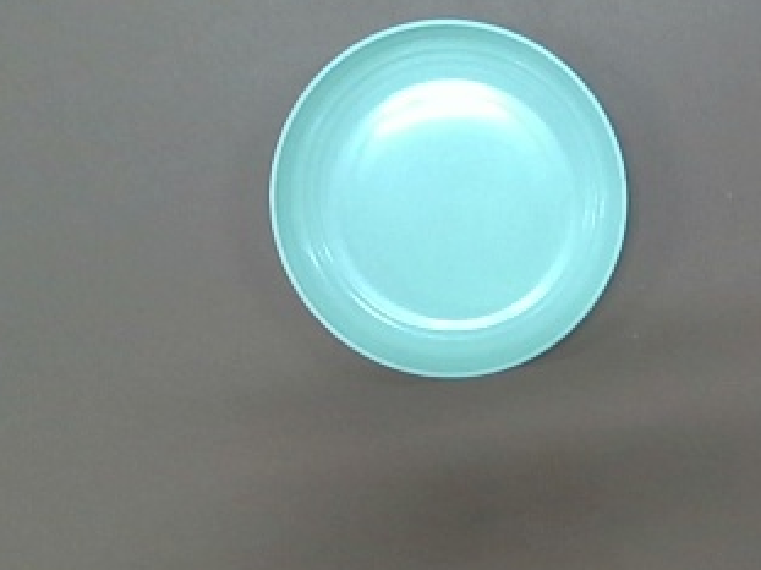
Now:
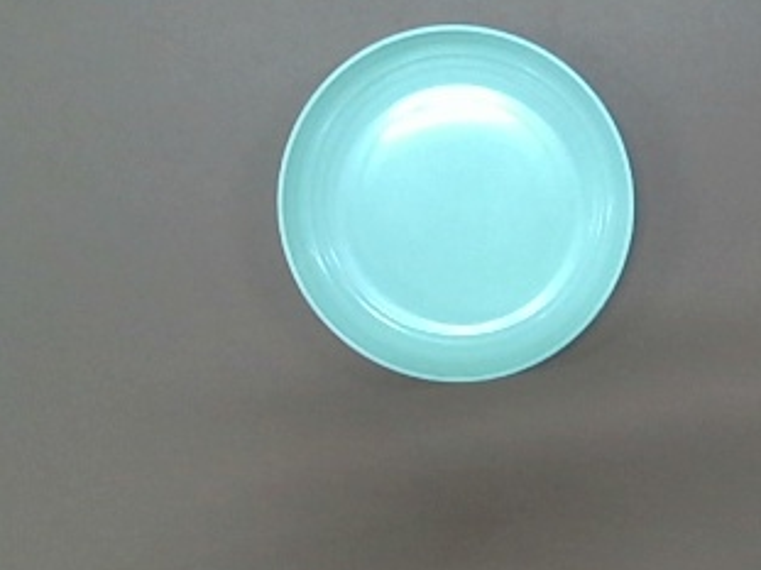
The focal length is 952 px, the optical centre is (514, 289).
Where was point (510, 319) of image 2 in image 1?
[504, 314]
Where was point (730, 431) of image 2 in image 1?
[725, 425]
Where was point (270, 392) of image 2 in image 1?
[264, 389]
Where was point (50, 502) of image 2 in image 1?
[45, 500]
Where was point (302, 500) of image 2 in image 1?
[297, 496]
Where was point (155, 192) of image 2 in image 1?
[147, 189]
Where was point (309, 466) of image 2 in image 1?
[304, 462]
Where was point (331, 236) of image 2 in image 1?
[324, 232]
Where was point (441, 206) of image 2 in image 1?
[434, 201]
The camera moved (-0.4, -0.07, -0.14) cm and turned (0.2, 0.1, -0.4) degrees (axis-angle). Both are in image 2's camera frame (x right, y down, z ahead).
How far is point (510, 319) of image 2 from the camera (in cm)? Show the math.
In image 1: (504, 314)
Lens distortion: small
With the camera's turn undone = (504, 314) rotated by (-0.2, -0.1, 0.4) degrees = (502, 317)
Disparity in x = 502 - 510 = -8 px, too small to triangulate
Estimated depth: about 55.2 cm
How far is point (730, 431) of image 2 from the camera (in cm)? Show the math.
In image 1: (725, 425)
Lens distortion: small
With the camera's turn undone = (725, 425) rotated by (-0.2, -0.1, 0.4) degrees = (722, 430)
Disparity in x = 722 - 730 = -8 px, too small to triangulate
Estimated depth: about 57.0 cm
